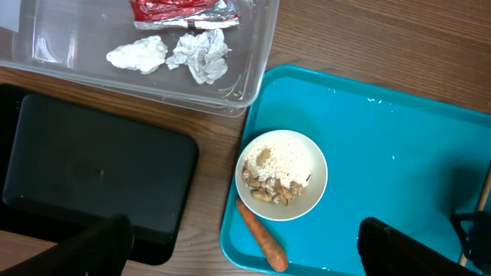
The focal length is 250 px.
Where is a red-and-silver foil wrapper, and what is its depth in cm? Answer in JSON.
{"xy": [205, 14], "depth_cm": 30.3}
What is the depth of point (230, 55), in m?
0.34
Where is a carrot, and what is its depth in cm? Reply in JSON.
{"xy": [273, 251], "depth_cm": 35.2}
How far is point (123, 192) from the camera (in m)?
0.36
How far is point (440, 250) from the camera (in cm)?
39.3
